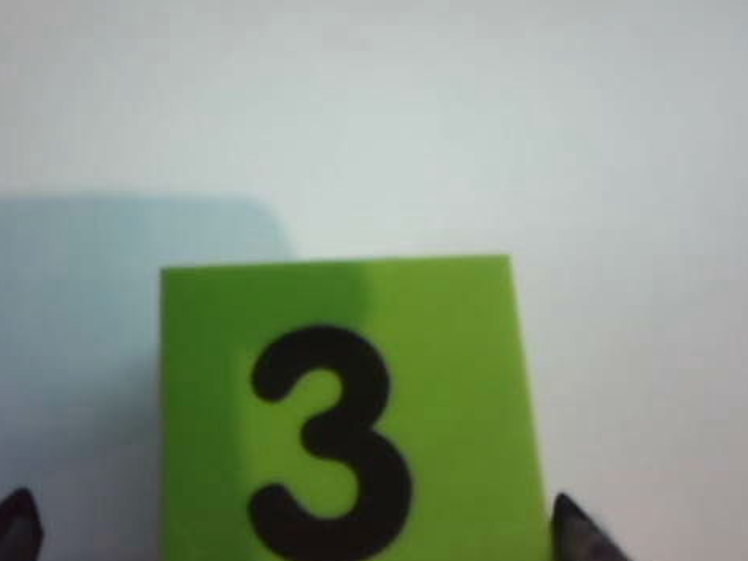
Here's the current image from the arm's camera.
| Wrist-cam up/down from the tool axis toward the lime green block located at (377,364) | up |
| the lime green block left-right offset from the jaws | 1.1 centimetres to the right |
